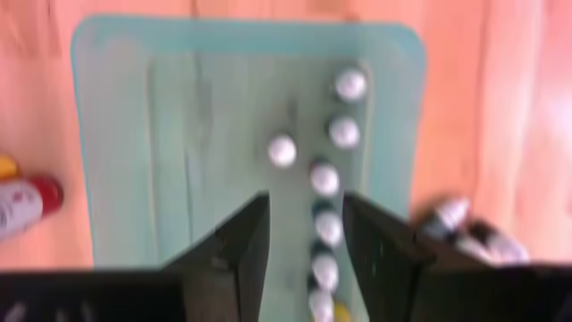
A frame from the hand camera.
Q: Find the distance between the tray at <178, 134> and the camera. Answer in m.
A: 0.224 meters
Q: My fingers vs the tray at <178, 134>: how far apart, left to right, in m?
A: 0.093 meters left
